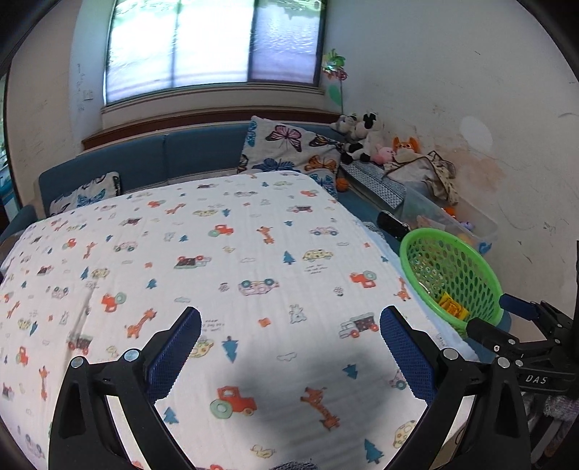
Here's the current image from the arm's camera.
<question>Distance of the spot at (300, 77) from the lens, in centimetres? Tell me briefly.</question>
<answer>The spot at (300, 77) is at a depth of 167.6 cm.</answer>
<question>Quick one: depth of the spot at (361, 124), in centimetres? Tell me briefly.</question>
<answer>The camera sees the spot at (361, 124) at a depth of 118.9 cm.</answer>
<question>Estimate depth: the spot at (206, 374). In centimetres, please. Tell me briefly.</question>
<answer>Along the camera's viewing axis, the spot at (206, 374) is 19.0 cm out.</answer>
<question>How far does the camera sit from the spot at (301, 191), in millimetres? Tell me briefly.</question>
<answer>The spot at (301, 191) has a depth from the camera of 539 mm.</answer>
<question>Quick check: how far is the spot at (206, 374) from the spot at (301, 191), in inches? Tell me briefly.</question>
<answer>The distance separating the spot at (206, 374) and the spot at (301, 191) is roughly 17.9 in.</answer>
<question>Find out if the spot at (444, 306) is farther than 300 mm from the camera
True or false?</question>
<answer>true</answer>
